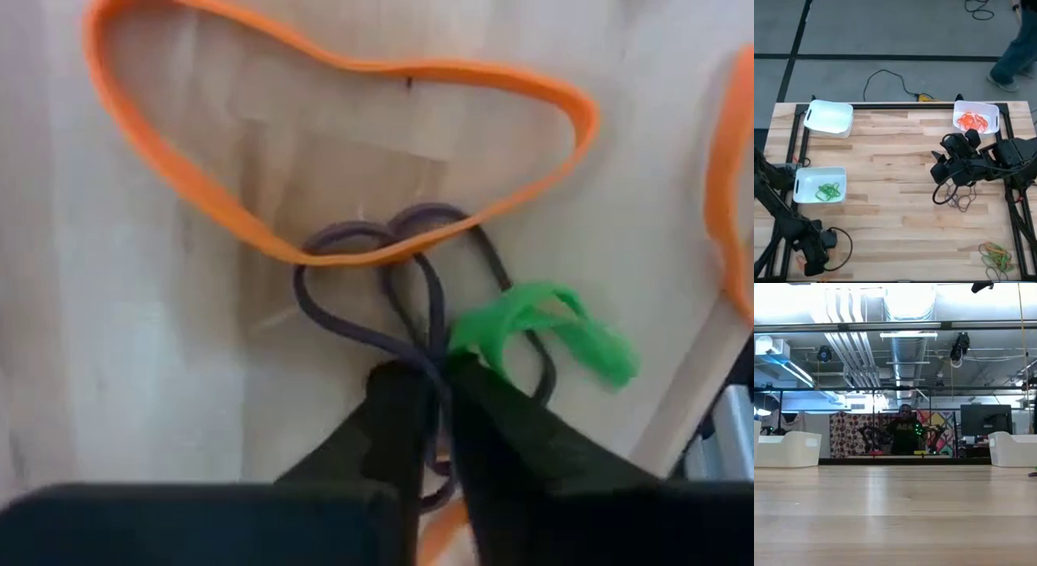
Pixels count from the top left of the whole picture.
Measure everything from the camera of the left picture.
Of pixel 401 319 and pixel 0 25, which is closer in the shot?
pixel 0 25

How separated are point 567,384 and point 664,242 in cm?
3.9

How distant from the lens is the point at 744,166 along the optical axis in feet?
0.343

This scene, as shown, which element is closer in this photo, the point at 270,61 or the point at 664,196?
the point at 270,61

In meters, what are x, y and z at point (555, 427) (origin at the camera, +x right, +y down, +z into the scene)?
(0.026, 0.021, 0.072)

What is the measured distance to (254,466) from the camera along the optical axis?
109mm

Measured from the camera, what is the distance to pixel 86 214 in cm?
7.9

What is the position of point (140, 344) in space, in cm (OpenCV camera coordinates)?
(-4.2, 1.1, 9.1)

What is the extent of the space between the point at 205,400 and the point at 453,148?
0.066 metres

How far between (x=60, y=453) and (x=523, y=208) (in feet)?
0.327

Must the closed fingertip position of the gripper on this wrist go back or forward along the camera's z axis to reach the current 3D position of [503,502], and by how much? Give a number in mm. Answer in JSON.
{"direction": "back", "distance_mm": 42}

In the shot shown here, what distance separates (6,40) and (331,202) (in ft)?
0.160

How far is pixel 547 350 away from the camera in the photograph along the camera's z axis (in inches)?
4.46

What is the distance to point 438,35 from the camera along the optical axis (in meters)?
0.080

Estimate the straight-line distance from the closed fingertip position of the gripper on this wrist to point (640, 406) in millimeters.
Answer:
62

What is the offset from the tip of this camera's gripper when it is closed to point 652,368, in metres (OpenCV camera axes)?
(0.057, 0.001, 0.017)

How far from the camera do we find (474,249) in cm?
9.8

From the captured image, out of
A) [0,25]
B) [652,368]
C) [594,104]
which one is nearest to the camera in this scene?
[0,25]

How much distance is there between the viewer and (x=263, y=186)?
84 mm

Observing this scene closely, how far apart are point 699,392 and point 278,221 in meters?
0.121

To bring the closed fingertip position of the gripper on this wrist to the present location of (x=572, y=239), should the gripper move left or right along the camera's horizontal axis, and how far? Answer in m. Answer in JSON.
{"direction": "right", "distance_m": 0.027}

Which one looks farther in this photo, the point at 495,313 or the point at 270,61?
the point at 495,313

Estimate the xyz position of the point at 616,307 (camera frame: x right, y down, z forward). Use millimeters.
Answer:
(55, 6, 114)

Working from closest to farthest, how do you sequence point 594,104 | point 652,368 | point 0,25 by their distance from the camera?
1. point 0,25
2. point 594,104
3. point 652,368

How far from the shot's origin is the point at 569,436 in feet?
0.225

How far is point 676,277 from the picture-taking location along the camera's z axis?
0.115 m
